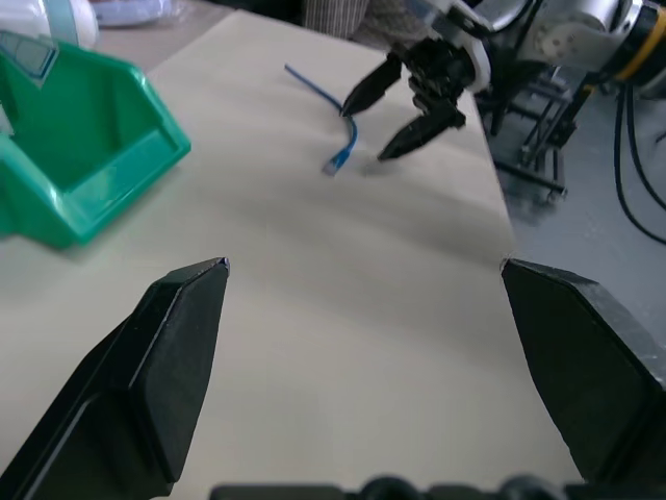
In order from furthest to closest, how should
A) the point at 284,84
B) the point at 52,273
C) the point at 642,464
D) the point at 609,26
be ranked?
the point at 284,84, the point at 609,26, the point at 52,273, the point at 642,464

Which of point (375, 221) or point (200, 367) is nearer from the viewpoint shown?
point (200, 367)

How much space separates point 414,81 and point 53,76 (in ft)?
0.904

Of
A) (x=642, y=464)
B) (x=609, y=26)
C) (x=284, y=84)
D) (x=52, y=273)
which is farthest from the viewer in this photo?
(x=284, y=84)

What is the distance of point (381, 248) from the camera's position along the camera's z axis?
11.56 inches

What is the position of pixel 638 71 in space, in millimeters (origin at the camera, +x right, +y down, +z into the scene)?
(239, -141, 315)

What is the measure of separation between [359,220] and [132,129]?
17.3cm

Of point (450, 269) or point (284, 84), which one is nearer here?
point (450, 269)

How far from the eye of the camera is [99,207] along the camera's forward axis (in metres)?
0.224

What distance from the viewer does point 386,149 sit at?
354 millimetres

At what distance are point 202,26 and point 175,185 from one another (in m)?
0.360

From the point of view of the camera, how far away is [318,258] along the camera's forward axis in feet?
0.894

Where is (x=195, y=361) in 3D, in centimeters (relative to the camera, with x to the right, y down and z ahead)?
(-2.6, 2.1, 7.8)

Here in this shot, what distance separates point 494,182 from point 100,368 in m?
0.397

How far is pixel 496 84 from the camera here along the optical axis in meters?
0.347

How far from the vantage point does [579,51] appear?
312mm

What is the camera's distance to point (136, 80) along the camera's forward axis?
0.261 metres

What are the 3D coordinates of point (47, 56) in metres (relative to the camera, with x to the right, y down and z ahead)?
(-0.184, -0.127, 0.262)

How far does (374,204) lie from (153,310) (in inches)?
10.86

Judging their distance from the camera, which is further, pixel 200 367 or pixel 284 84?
pixel 284 84

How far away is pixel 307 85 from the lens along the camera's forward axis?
1.565ft

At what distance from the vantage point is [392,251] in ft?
0.966
